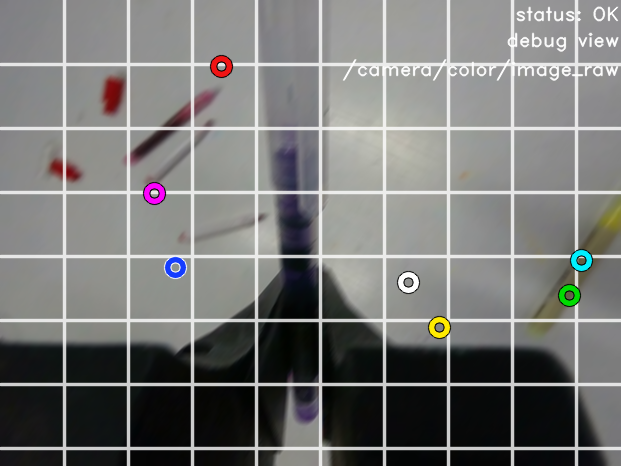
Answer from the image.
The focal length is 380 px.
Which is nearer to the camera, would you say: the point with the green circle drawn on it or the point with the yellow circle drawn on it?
The nearer one is the point with the green circle drawn on it.

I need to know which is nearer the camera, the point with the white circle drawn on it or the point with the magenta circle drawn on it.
The closer one is the point with the white circle drawn on it.

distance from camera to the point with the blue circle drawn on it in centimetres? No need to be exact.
Close to 37 cm.

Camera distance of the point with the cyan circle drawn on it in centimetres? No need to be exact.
About 23 cm.

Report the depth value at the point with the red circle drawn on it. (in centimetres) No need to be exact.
It's about 33 cm away.

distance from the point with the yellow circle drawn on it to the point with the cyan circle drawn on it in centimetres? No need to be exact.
They're about 10 cm apart.

